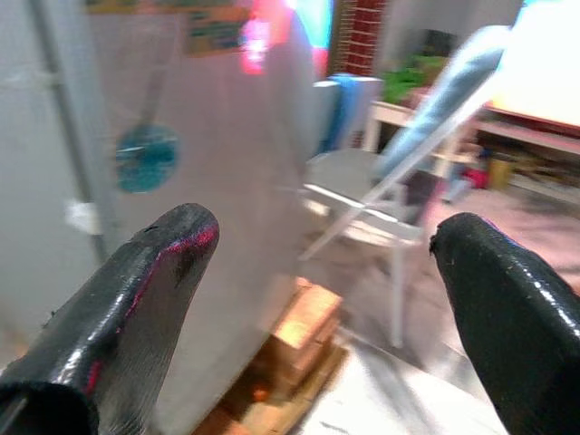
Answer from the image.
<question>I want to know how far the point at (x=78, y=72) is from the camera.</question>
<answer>Around 29.4cm</answer>
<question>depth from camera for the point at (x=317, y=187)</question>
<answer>Around 102.1cm</answer>
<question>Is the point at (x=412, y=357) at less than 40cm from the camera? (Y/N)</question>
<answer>N</answer>
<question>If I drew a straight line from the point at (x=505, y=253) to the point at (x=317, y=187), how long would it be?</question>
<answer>Around 94.9cm</answer>
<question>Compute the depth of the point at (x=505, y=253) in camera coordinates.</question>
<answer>Around 7.6cm</answer>
